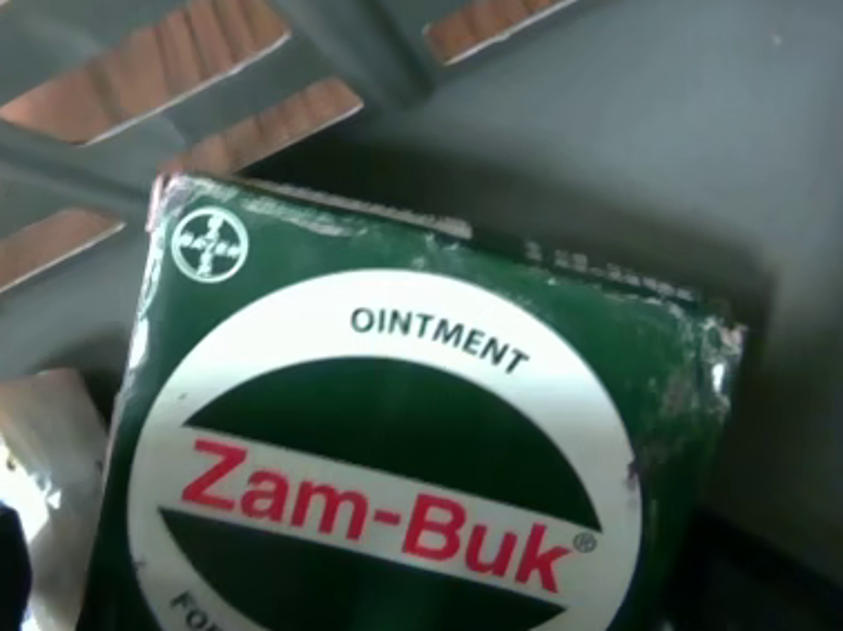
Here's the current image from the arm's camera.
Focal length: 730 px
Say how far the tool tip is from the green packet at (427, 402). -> about 3.2 centimetres
